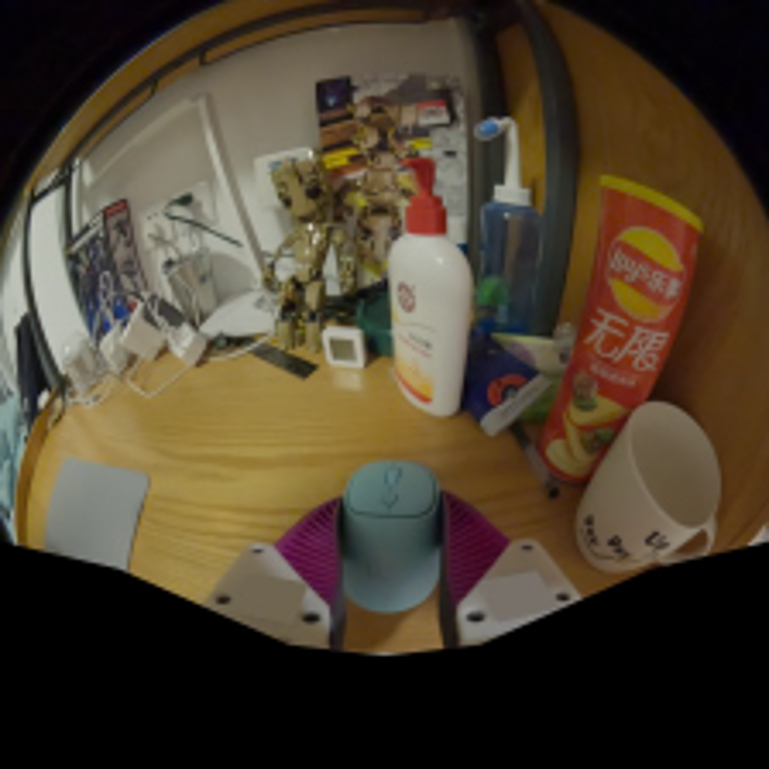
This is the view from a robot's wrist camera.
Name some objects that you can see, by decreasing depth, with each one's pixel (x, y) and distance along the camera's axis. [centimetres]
gold robot figurine: [379, 224]; 36.7 cm
white power adapter: [145, 341]; 36.0 cm
white power adapter: [187, 345]; 33.0 cm
gold robot figurine: [300, 183]; 27.8 cm
blue packet: [499, 386]; 24.7 cm
white pump bottle: [430, 283]; 18.4 cm

